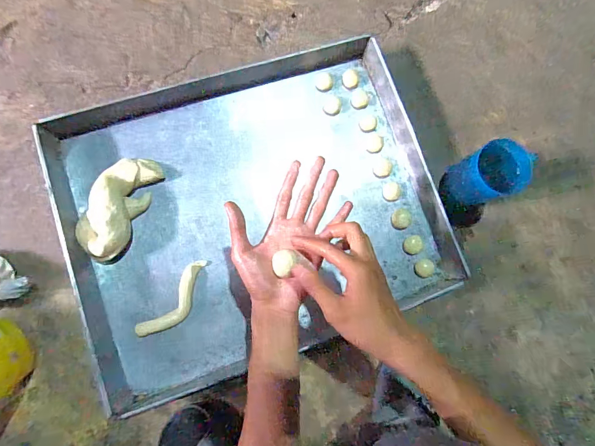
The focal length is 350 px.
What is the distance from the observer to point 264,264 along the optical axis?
40.0 centimetres

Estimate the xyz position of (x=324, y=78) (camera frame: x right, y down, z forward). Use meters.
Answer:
(0.043, -0.235, 0.569)

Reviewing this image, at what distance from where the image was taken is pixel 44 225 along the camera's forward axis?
0.512 metres

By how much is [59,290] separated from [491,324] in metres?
0.654

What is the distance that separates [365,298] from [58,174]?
463mm

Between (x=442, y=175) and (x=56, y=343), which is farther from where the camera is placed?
(x=442, y=175)

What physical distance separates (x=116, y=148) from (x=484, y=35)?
2.087 feet

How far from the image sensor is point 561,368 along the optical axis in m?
0.557

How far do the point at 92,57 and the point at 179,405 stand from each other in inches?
20.73

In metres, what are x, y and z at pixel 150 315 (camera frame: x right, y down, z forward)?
(-0.211, 0.134, 0.510)

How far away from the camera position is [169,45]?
0.552m

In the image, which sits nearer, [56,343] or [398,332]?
[398,332]

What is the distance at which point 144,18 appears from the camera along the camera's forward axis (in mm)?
548

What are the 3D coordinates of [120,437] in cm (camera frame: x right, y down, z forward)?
(-24.3, 29.5, 49.0)

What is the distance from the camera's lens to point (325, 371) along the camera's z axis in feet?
1.742

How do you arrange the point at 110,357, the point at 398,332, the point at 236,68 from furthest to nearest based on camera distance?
1. the point at 236,68
2. the point at 110,357
3. the point at 398,332

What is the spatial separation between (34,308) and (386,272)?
50.7 centimetres

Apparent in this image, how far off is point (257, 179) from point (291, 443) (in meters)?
0.361

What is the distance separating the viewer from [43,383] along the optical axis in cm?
48.8

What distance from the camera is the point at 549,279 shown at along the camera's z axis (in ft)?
1.871

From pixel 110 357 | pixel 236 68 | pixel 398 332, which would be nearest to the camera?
pixel 398 332

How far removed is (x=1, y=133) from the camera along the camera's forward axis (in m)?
0.505

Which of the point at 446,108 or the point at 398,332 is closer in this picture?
the point at 398,332
